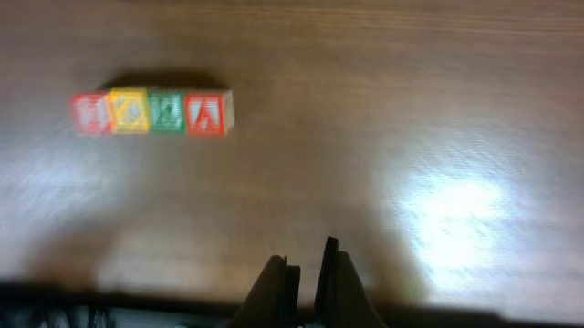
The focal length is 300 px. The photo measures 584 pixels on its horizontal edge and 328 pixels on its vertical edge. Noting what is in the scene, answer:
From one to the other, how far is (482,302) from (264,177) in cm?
26.8

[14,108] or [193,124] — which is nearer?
[193,124]

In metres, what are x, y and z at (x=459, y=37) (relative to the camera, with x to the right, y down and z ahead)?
(0.125, -0.092, 0.216)

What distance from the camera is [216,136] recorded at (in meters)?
0.257

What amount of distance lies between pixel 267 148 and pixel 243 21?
10.2cm

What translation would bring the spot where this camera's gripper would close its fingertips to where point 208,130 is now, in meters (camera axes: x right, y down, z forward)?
(-0.061, -0.059, 0.129)

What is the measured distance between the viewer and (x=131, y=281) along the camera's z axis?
0.331 metres

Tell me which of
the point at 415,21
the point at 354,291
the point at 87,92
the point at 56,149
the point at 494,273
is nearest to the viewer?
the point at 354,291

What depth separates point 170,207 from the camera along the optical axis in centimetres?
28.9

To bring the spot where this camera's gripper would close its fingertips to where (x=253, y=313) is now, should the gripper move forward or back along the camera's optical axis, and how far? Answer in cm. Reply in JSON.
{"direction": "back", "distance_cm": 3.7}

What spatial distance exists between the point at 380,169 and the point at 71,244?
330 mm

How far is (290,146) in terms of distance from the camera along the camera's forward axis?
25.7 centimetres

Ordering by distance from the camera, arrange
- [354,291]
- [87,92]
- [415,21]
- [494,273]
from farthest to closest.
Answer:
[494,273]
[87,92]
[415,21]
[354,291]

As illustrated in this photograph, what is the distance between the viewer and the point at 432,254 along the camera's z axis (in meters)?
0.292

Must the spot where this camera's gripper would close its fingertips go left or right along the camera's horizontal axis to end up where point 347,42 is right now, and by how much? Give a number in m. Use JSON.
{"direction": "right", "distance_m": 0.044}

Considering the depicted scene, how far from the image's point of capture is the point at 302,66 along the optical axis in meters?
0.230

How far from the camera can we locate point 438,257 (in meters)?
0.293

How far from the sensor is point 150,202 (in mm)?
288

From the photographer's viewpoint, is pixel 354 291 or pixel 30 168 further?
pixel 30 168

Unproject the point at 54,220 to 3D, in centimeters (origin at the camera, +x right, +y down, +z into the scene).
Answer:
(-24.4, 6.0, 30.4)

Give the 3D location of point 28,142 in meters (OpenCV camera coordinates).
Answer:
(-0.240, -0.019, 0.270)

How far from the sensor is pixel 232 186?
0.904ft

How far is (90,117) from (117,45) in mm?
61

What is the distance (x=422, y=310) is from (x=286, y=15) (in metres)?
0.325

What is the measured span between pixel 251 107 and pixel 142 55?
0.311 ft

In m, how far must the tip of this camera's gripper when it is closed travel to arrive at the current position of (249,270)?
0.236
